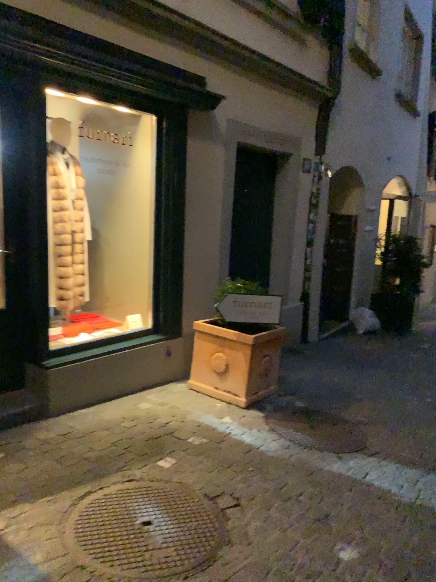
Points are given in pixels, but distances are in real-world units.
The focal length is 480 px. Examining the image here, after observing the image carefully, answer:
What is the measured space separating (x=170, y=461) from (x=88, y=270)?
6.63 ft

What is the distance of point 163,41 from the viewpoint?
11.7ft

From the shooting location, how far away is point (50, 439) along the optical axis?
284 cm

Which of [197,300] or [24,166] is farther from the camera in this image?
[197,300]

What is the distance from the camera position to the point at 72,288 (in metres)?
3.83

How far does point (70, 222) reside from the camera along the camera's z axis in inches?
148

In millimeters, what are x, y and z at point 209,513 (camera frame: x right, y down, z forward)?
(-38, 1066, 2246)

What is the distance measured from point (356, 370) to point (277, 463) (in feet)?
7.84

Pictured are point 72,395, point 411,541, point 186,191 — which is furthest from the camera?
point 186,191

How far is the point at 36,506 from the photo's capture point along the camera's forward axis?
217 cm

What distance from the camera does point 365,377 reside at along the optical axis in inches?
185

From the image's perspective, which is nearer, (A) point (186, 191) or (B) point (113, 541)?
(B) point (113, 541)

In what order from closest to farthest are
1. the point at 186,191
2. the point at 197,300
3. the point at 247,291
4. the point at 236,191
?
1. the point at 247,291
2. the point at 186,191
3. the point at 197,300
4. the point at 236,191

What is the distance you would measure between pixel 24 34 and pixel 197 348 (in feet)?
7.98

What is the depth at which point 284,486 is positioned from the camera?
2529 mm

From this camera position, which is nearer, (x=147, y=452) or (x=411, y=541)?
(x=411, y=541)

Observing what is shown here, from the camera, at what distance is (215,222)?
14.6 ft

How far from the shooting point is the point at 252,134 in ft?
15.3

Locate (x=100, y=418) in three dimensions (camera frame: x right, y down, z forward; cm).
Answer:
(-77, 88, 318)

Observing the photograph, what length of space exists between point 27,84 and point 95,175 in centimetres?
124

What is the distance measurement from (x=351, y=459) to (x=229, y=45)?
338 centimetres

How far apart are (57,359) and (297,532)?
191cm

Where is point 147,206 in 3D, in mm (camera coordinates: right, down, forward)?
(-566, -632, 3926)
